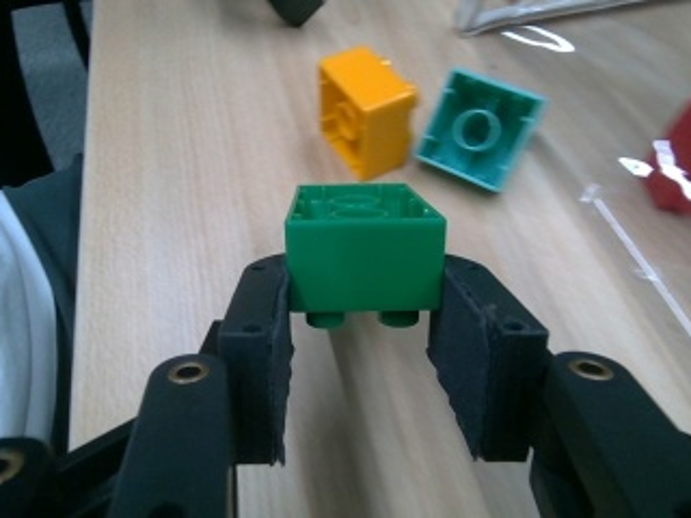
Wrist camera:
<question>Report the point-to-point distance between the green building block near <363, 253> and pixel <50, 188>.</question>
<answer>25.0 cm.</answer>
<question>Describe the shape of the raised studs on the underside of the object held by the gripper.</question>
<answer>The studs are round, like short cylinders.</answer>
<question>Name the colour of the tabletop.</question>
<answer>Light wood brown</answer>
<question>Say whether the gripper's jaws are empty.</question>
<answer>No, the jaws are holding something.</answer>
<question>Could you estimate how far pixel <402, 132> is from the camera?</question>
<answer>16.0 cm.</answer>
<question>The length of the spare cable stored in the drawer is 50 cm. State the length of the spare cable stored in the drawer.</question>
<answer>50 cm</answer>
